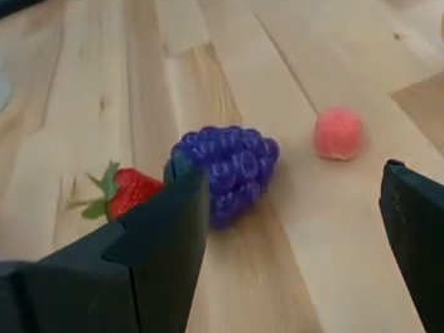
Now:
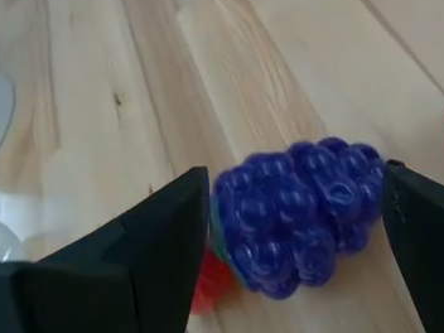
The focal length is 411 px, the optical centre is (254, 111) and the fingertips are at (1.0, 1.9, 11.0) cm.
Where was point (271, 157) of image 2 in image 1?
[205, 137]
